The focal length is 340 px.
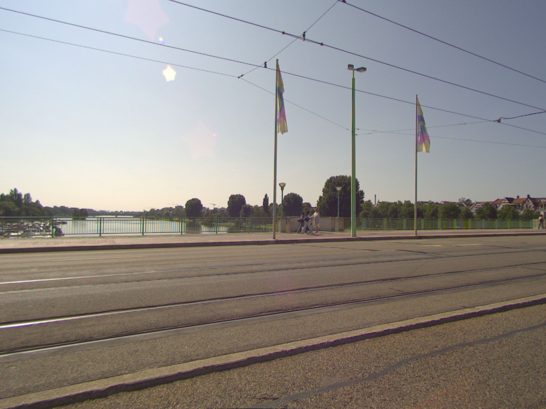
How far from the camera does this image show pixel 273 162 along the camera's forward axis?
19.2m

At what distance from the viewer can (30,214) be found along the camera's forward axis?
1706 centimetres

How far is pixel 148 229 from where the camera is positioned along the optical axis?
2010 cm

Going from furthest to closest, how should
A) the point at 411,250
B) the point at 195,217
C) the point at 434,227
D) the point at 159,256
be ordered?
the point at 434,227 > the point at 195,217 > the point at 411,250 > the point at 159,256

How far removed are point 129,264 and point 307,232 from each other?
15.1 meters

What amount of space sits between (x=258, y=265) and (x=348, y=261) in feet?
8.53

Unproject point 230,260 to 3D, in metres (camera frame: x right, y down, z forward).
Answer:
(-1.17, 1.49, 9.17)

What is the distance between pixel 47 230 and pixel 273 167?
42.0ft

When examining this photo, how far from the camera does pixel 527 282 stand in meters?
7.04

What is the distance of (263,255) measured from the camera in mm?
10118

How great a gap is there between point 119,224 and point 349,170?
578 inches

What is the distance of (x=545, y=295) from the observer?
6.19 metres

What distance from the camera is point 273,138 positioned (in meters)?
19.3

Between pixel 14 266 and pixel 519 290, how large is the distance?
1147cm

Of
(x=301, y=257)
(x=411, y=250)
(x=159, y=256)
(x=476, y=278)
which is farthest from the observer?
(x=411, y=250)

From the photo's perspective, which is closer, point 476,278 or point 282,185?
point 476,278

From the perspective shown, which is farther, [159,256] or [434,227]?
[434,227]

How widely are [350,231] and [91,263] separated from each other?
1647cm

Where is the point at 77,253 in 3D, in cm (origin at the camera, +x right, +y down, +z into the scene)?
(-704, 169, 1170)

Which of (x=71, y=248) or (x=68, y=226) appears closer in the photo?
(x=71, y=248)

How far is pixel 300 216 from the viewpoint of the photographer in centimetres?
2389

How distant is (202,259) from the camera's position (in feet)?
30.5

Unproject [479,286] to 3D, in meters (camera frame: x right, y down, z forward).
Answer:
(3.95, 1.51, 6.66)
